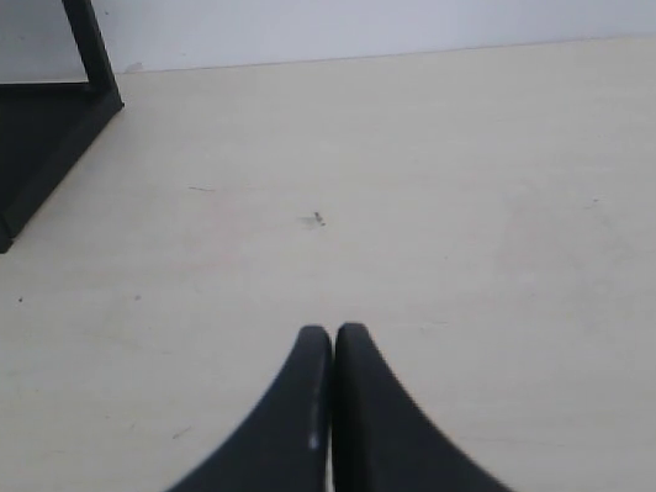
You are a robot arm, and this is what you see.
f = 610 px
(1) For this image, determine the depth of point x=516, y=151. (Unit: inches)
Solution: 19.0 inches
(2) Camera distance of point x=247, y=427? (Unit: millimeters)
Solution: 82 millimeters
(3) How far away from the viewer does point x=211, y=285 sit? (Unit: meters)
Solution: 0.390 meters
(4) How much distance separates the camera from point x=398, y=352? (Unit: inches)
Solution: 13.2 inches
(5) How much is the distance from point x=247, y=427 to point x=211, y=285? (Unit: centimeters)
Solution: 31.5 centimeters
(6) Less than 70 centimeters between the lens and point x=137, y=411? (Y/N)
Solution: Y
